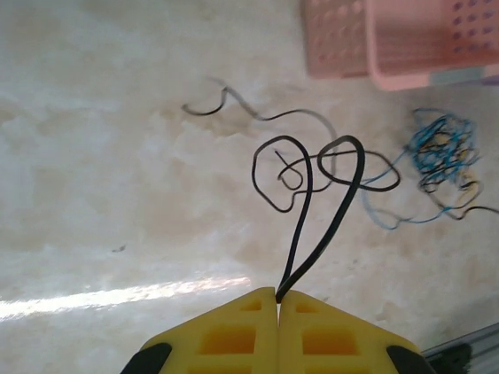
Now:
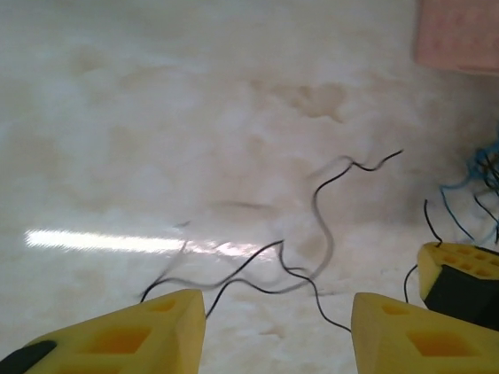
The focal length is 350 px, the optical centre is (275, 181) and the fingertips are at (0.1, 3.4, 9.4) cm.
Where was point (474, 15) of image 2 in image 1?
[341, 32]
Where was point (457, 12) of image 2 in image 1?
[330, 31]
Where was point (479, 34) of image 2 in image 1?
[348, 47]
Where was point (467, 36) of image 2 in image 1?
[341, 50]
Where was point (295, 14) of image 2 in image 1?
[193, 50]
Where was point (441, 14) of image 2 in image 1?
[320, 34]
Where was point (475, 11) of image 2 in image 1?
[341, 29]
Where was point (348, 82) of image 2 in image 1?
[254, 101]
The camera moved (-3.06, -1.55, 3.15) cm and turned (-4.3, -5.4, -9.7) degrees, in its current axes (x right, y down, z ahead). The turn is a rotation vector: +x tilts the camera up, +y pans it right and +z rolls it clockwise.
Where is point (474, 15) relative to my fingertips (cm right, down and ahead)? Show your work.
In image 1: (341, 32)
Lens distortion: small
Corrected for the turn = (341, 32) rotated by (4.3, 5.4, 9.7) degrees = (407, 13)
Disparity in x = 407 - 474 = -67 px
Pixels from centre = 407 - 275 = 132 px
Depth = (focal length × move right - pixels from centre × move ahead) / disparity = (350 × (-3.06) - 132 × 3.15) / (-67) = (-1071 - 415.8) / (-67) = -1486.8 / (-67) = 22.2 cm
Right of the camera ≈ 12.8 cm
Down from the camera ≈ -10.7 cm
Offset = (right, down, depth) - fingertips = (12.8, -10.7, 22.2) - (0.1, 3.4, 9.4) = (12.7, -14.1, 12.8) cm
Would closing now pinch that exact spot? no
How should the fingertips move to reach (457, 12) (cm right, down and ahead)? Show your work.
In image 1: (330, 31)
Lens distortion: small
Corrected for the turn = (330, 31) rotated by (4.3, 5.4, 9.7) degrees = (395, 10)
Disparity in x = 395 - 457 = -62 px
Pixels from centre = 395 - 275 = 120 px
Depth = (focal length × move right - pixels from centre × move ahead) / disparity = (350 × (-3.06) - 120 × 3.15) / (-62) = (-1071 - 378) / (-62) = -1449 / (-62) = 23.4 cm
Right of the camera ≈ 12.3 cm
Down from the camera ≈ -11.4 cm
Offset = (right, down, depth) - fingertips = (12.3, -11.4, 23.4) - (0.1, 3.4, 9.4) = (12.2, -14.8, 14.0) cm
Would closing now pinch that exact spot? no
